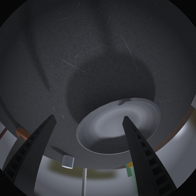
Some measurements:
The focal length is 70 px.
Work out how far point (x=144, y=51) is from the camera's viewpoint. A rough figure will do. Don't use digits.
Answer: Sixty-two millimetres.
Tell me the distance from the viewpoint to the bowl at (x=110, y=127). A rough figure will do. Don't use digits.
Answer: One hundred four millimetres.
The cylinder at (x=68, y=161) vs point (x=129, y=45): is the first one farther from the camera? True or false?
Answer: True.
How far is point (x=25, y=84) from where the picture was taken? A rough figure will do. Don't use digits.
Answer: Seventy-five millimetres.
